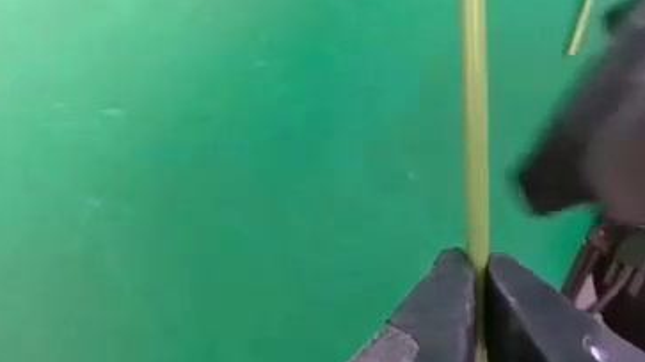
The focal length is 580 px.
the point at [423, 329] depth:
0.07 metres
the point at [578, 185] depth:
0.12 metres
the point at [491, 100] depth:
0.30 metres
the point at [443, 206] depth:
0.30 metres
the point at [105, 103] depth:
0.22 metres
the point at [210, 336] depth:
0.25 metres
